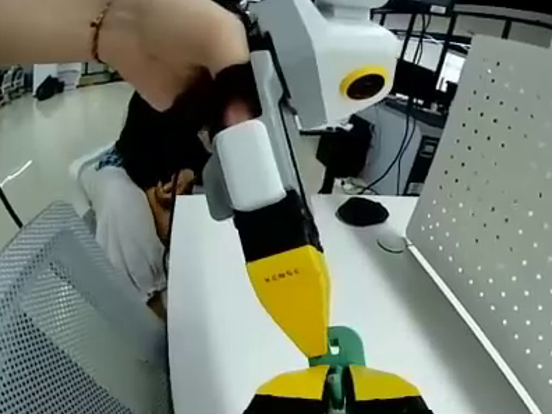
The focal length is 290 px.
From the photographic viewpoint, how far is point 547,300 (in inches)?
7.99

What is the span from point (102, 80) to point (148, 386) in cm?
555.2

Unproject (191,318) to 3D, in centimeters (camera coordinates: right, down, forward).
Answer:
(-9.8, 12.1, 30.4)

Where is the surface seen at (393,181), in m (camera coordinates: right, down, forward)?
(0.967, -0.218, 2.301)

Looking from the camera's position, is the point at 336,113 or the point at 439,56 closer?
the point at 336,113

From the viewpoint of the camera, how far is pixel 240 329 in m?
0.299

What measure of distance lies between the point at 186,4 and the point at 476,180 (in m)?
0.377

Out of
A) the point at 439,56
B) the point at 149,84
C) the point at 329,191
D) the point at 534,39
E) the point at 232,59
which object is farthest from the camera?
the point at 439,56

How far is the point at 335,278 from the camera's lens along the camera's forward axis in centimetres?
38.6

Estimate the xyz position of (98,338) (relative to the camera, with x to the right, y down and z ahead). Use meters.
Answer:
(-0.159, 0.105, 0.202)

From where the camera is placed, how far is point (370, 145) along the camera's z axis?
8.159 ft

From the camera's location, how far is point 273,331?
30.1 cm

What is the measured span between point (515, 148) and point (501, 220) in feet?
0.303

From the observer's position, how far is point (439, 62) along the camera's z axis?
144.42 inches

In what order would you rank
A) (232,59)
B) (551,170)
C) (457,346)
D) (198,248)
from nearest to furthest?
(232,59)
(551,170)
(457,346)
(198,248)

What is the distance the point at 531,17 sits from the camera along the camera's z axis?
1.938 meters

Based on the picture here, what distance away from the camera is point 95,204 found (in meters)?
0.718

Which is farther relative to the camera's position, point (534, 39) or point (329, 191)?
point (534, 39)

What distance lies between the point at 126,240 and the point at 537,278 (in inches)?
33.23

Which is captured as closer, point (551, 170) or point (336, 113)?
point (336, 113)

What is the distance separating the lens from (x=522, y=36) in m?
2.254

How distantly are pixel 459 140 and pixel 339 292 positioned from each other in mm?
274
